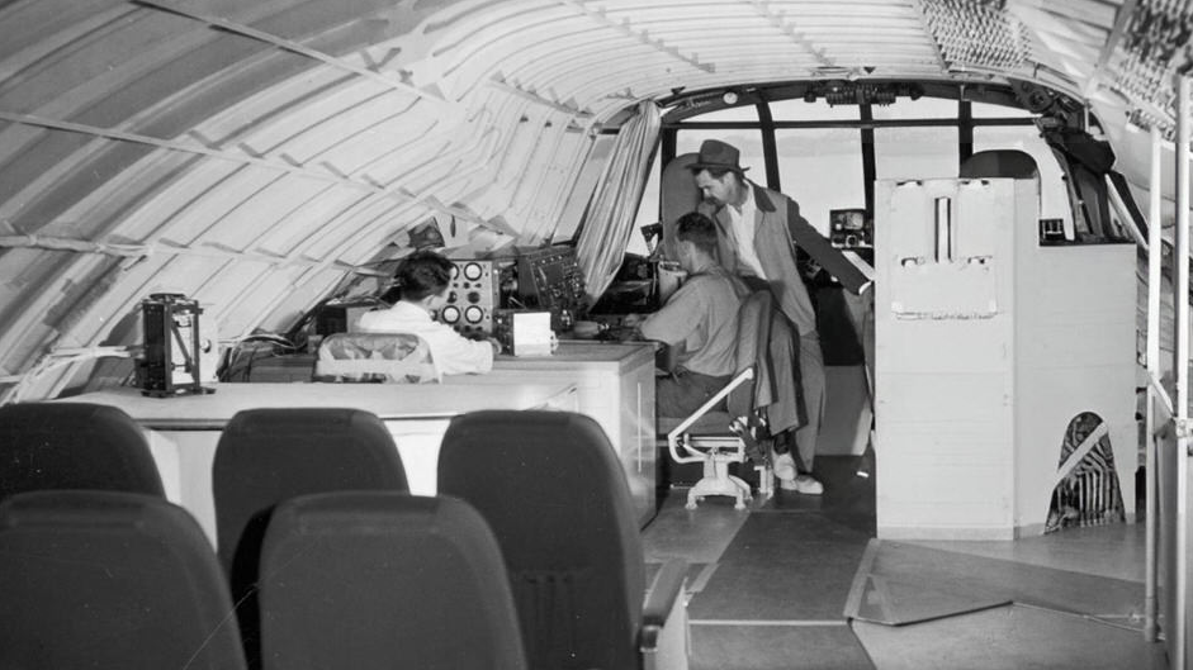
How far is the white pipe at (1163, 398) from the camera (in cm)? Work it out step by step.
Edge pixels: (1166, 372), (1169, 418)
Real span ≈ 14.6 cm
Span in pixels = √((1169 − 1166)² + (418 − 372)²) = 46 px
Focal length ≈ 1470 px
Distance = focal length × real span ÷ span in pixels = 1470 × 14.6 ÷ 46 = 466.6 cm
